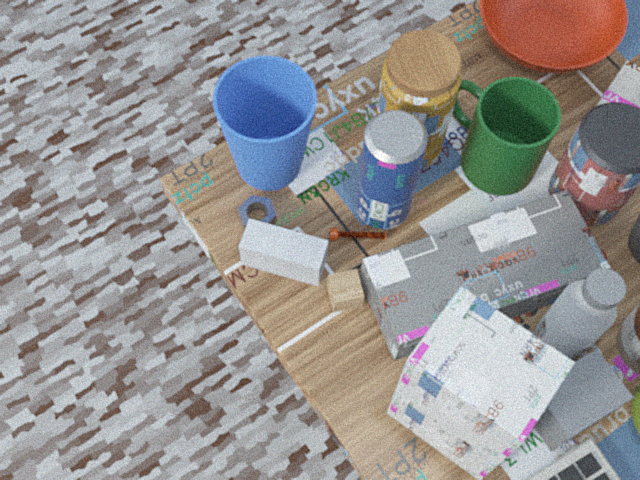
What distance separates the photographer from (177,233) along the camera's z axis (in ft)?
5.322

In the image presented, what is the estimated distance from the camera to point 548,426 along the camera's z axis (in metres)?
0.713

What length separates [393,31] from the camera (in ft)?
6.012

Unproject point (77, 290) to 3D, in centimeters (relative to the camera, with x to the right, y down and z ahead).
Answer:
(-44.7, 9.3, 157.0)

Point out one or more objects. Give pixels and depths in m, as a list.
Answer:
- can (601, 162): 0.734 m
- bolt (355, 234): 0.811 m

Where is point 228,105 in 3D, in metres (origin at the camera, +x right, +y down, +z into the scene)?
(-0.084, -0.124, 0.786)

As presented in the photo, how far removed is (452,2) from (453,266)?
125.2cm

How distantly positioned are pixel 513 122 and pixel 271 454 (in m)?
0.819

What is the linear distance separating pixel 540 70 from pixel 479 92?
110 mm

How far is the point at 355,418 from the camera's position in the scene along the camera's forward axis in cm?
74.6

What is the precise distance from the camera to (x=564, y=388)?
0.702 metres

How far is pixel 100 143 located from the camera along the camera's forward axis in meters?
1.702

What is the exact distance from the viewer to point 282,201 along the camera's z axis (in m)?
0.834

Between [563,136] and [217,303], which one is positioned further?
[217,303]

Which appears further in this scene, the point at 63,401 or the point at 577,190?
the point at 63,401

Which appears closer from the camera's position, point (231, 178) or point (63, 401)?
point (231, 178)

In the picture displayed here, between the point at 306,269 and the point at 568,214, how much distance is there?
0.244 meters

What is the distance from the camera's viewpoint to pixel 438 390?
610 millimetres
